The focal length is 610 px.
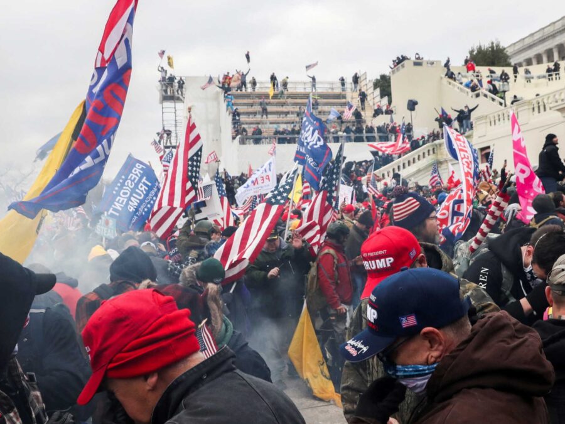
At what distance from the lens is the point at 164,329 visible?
76.2 inches

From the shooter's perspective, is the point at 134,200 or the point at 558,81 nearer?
the point at 134,200

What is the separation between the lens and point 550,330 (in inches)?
98.3

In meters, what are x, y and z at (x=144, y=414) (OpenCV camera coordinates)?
(-0.43, 0.63, 1.92)

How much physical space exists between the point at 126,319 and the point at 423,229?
3.36m

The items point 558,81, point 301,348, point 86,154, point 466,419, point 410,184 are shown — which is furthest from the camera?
point 558,81

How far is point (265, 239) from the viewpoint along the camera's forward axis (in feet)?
21.7

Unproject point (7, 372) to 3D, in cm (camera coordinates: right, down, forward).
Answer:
(-120, 70, 270)

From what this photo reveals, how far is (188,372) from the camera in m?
1.87

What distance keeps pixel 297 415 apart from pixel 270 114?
5096 centimetres

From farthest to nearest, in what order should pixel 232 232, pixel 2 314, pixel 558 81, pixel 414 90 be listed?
pixel 414 90 > pixel 558 81 > pixel 232 232 > pixel 2 314

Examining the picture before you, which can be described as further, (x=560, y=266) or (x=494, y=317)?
(x=560, y=266)

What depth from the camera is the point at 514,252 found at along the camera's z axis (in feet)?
13.1

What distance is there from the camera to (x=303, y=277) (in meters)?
7.67

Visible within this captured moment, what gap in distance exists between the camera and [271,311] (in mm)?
7499

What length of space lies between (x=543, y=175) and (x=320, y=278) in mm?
4502

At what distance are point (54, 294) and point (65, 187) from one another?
81cm

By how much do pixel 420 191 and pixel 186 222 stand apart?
1100 centimetres

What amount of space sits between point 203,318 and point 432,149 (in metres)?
29.4

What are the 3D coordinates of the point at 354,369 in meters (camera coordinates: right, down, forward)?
(0.35, 0.76, 2.95)

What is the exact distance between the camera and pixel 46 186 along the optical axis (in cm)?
462

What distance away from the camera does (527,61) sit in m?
71.6

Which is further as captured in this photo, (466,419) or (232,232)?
(232,232)
